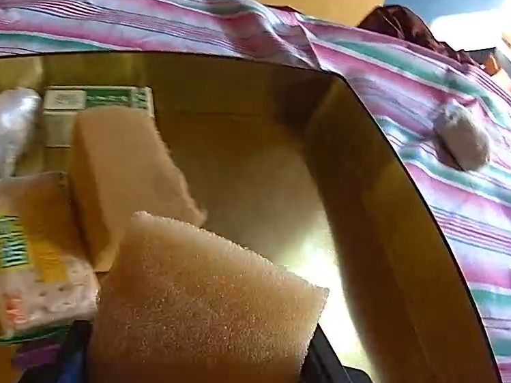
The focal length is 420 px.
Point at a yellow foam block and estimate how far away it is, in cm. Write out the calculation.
Pixel: (122, 178)
Edge pixels: (72, 201), (170, 155)
Size in the image = sqrt((170 - 72)**2 + (201 - 155)**2) = 108 px
True size ~ 5.6 cm
Depth = focal length * true size / size in the image = 420 * 5.6 / 108 = 21.8 cm
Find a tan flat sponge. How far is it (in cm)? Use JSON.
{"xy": [197, 349], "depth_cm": 9.9}
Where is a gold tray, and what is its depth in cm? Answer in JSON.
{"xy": [388, 219], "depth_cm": 26.1}
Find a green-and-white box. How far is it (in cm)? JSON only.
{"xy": [65, 101], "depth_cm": 25.4}
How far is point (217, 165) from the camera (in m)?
0.287
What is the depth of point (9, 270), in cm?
18.4
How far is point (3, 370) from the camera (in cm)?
17.7
